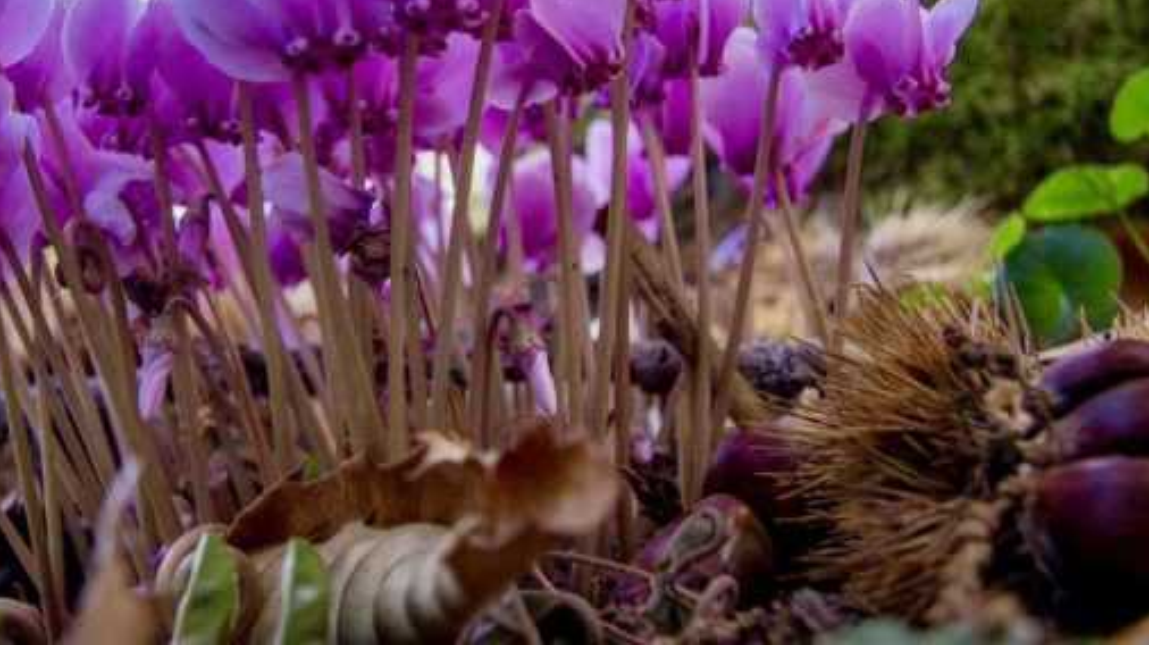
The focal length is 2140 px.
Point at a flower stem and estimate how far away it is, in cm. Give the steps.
Pixel: (748, 255)
Edges: (716, 437), (780, 69)
Apparent size = √((780 − 716)² + (437 − 69)²) = 374 px
Physical size ≈ 6.4 cm
Depth = focal length × physical size ÷ apparent size = 2140 × 6.4 ÷ 374 = 36.6 cm
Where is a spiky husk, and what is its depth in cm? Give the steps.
Pixel: (913, 448)
Edges: (877, 612), (945, 296)
Apparent size = √((945 − 877)² + (612 − 296)²) = 323 px
Physical size ≈ 4.6 cm
Depth = focal length × physical size ÷ apparent size = 2140 × 4.6 ÷ 323 = 30.5 cm
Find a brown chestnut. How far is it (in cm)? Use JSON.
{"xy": [1127, 528], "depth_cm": 26.9}
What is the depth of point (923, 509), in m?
0.29
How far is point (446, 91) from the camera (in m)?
0.36
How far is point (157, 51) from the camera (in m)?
0.34
